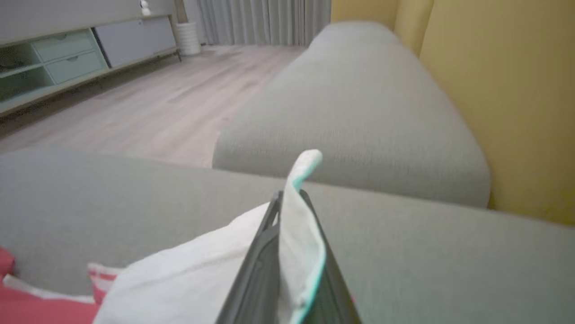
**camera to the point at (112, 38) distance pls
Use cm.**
Looks like 180.5 centimetres.

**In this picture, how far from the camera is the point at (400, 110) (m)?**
Maybe 0.480 metres.

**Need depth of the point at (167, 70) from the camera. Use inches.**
91.0 inches from the camera.

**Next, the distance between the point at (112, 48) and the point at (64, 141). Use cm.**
It's about 109.9 centimetres.

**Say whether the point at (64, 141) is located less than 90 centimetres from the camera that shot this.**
no

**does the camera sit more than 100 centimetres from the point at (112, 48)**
yes

